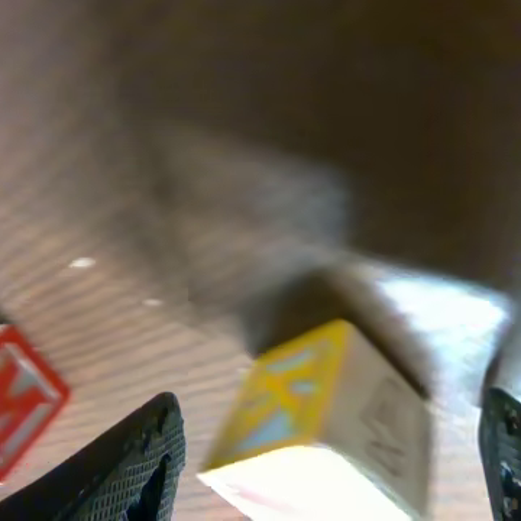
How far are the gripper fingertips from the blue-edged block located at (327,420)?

About 2 centimeters.

